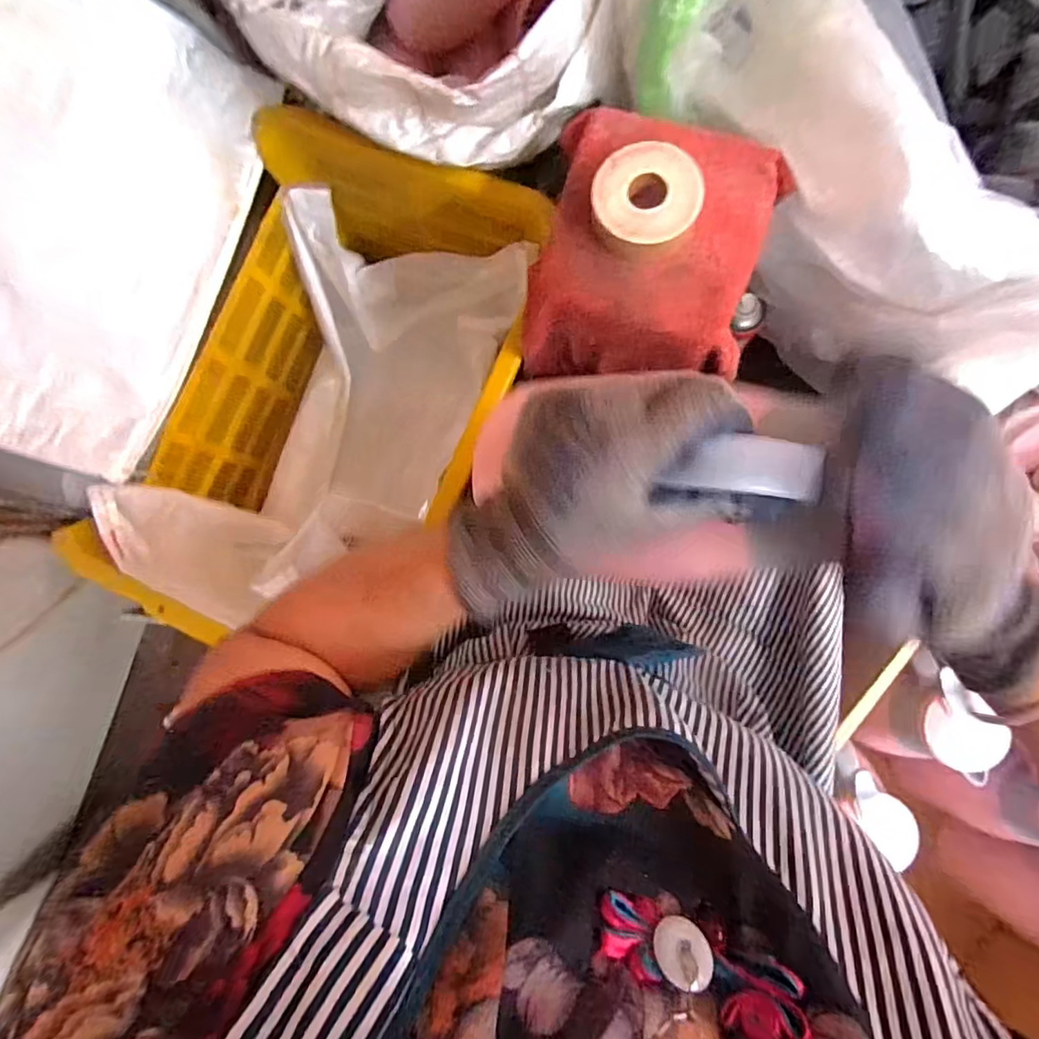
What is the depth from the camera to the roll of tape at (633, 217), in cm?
51.8
